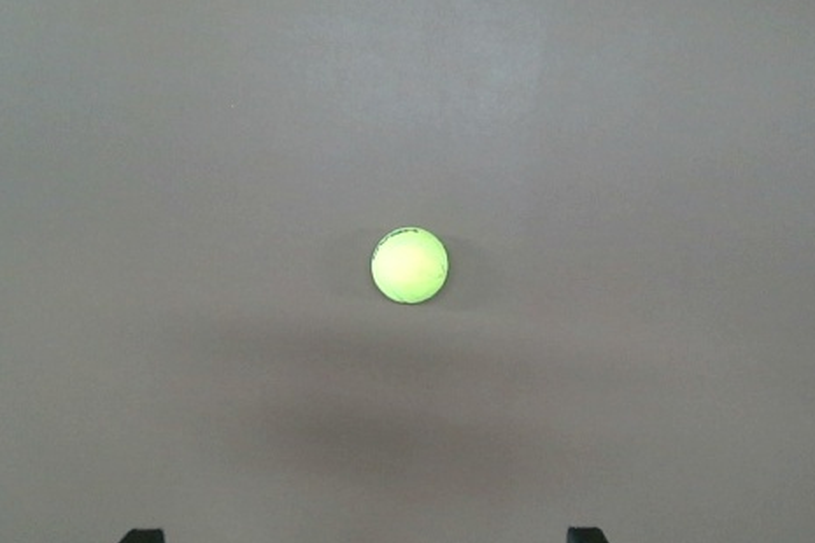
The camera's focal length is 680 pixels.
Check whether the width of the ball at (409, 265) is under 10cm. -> yes
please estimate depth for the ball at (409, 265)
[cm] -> 58.9
